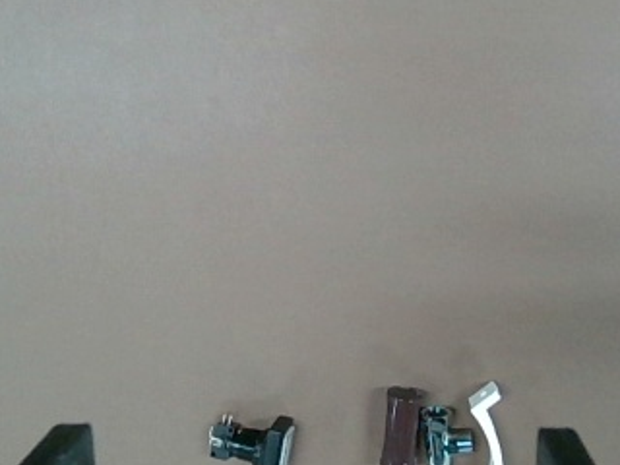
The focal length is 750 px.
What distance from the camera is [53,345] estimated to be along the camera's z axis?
62.8cm

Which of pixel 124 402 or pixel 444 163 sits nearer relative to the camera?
pixel 444 163

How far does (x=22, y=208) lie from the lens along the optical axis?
614mm

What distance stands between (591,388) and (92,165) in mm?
441

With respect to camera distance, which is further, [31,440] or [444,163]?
[31,440]

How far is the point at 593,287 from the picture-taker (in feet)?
1.948

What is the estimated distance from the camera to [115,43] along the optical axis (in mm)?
591

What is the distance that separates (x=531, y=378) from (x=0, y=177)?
45.5 centimetres

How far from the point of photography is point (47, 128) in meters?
0.604

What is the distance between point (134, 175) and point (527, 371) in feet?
1.158

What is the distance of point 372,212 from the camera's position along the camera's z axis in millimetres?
597

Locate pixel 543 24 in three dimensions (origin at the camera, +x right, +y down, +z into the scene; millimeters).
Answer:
(183, -163, 568)

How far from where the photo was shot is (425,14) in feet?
1.881

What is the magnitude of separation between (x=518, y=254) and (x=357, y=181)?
0.142m

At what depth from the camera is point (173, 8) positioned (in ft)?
1.918

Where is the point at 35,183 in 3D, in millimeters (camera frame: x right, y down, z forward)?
(-217, -40, 610)

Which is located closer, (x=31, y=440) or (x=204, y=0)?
(x=204, y=0)

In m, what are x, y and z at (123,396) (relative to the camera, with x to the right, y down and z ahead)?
(-0.151, 0.132, 0.630)

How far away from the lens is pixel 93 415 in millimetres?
634

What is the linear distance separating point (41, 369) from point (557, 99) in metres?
0.467

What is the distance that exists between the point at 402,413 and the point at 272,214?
18.7 cm
